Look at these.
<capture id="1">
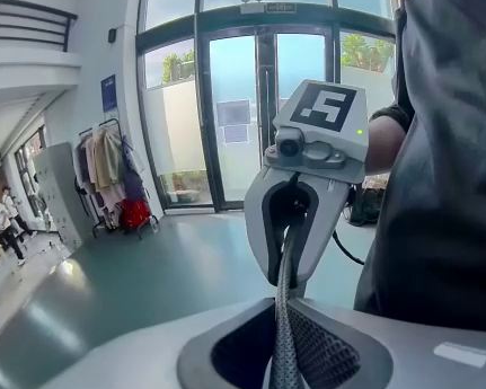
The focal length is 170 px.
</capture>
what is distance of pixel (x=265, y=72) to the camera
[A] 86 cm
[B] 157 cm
B
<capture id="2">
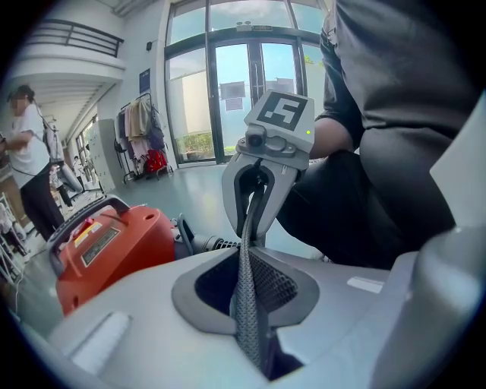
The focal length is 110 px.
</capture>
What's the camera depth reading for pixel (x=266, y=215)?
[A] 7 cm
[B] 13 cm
B
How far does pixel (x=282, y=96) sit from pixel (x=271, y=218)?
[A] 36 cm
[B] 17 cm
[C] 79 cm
B
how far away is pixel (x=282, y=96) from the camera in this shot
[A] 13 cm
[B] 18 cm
A
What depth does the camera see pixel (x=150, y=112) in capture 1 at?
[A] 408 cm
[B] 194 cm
B
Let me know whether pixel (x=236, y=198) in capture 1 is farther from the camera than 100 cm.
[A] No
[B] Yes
B
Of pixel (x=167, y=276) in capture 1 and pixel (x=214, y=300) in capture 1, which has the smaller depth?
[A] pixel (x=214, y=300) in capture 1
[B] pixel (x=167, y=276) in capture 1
A
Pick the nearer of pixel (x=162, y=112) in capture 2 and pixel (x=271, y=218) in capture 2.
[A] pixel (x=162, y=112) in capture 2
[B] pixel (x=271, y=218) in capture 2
B
